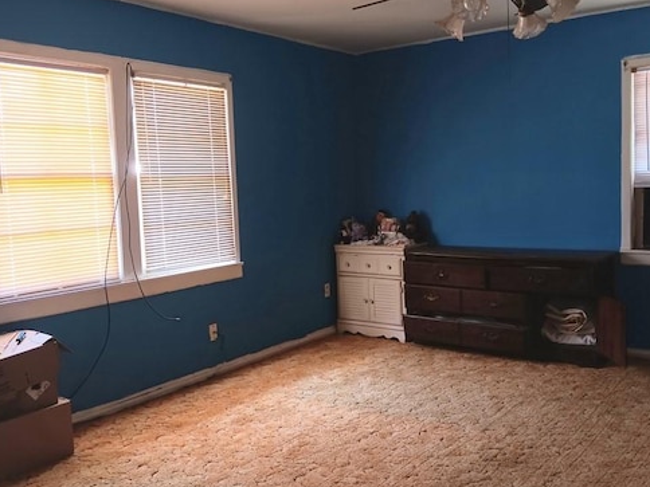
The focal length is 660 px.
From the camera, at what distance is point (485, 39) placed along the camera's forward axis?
16.8 feet

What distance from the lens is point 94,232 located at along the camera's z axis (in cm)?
370

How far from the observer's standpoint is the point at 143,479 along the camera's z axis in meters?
2.92

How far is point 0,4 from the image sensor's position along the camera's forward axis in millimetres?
3227

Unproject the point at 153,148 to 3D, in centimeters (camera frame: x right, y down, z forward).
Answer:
(-105, -58, 402)

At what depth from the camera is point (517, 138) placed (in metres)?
5.03

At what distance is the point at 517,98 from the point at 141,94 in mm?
2759

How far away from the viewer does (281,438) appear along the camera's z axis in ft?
11.0

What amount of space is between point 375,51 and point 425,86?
58 centimetres

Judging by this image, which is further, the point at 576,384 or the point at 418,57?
the point at 418,57

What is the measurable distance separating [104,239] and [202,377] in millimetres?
1170

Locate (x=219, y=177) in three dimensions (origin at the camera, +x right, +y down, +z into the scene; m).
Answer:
(-0.72, -0.45, 4.49)

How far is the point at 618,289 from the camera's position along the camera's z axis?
4.67 m

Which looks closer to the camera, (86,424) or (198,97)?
(86,424)

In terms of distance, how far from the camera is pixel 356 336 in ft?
17.9

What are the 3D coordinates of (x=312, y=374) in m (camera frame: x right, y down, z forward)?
(-0.09, 0.87, 4.41)

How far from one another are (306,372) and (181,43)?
2.30m

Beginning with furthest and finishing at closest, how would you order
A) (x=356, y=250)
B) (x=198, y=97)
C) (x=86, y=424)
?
(x=356, y=250)
(x=198, y=97)
(x=86, y=424)

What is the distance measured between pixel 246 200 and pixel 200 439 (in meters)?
1.87

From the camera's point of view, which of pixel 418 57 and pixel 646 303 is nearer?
pixel 646 303

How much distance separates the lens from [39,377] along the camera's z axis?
3007 millimetres

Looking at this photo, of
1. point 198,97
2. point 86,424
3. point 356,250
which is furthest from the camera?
point 356,250

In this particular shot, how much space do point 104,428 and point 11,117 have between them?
1.70m
